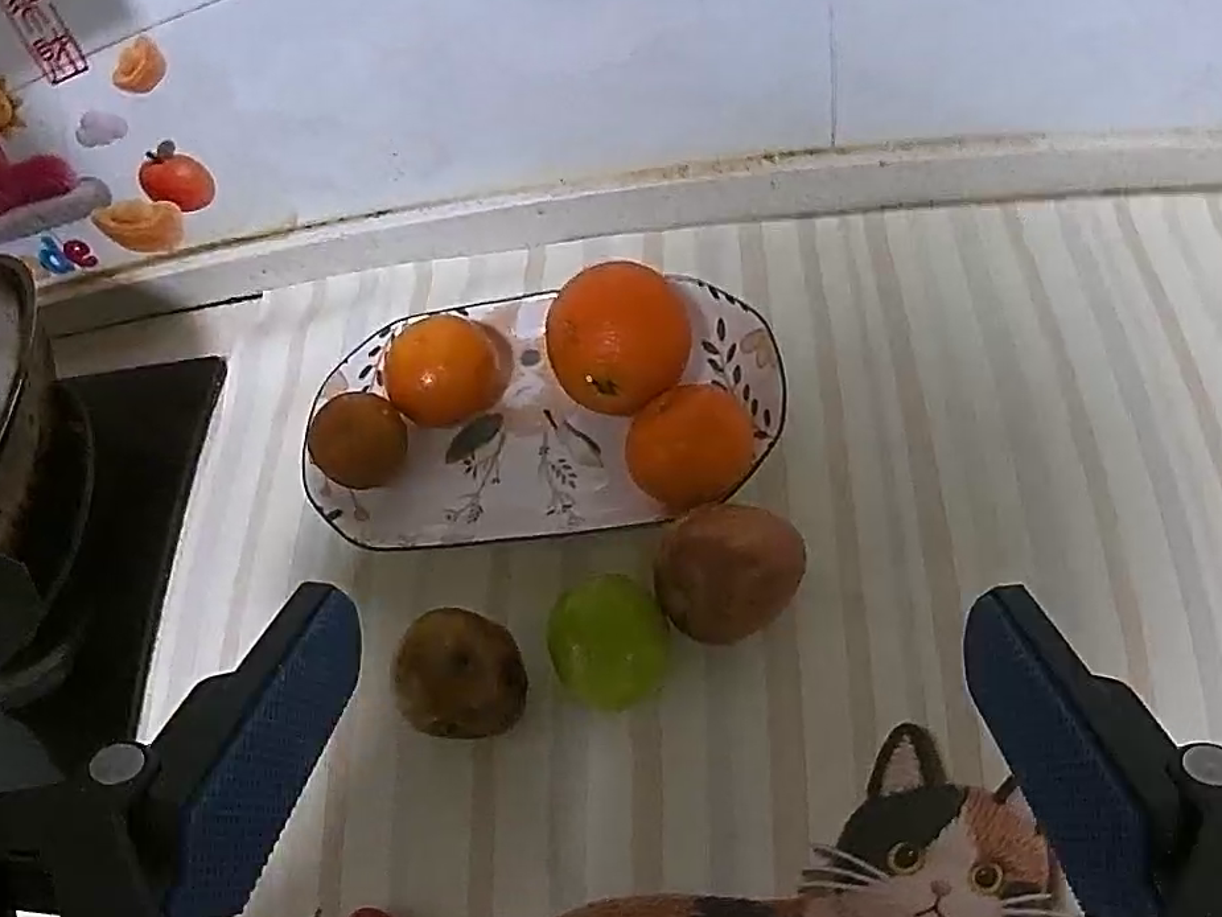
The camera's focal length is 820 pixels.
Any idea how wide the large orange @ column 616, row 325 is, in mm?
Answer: Approx. 75 mm
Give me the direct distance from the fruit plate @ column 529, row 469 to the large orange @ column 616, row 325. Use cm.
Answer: Approx. 10.1 cm
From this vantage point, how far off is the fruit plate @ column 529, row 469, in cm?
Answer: Approx. 44.7 cm
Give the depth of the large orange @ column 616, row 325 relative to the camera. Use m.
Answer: Approx. 0.404 m
